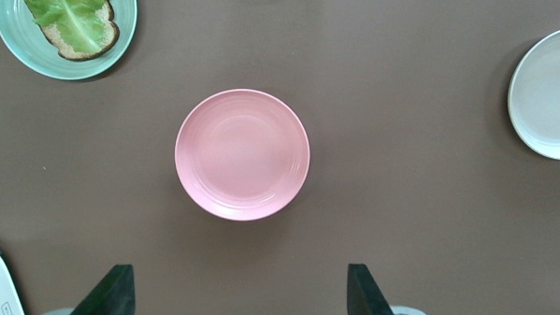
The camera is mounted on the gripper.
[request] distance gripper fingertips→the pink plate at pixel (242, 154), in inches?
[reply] The pink plate is 15.5 in away.
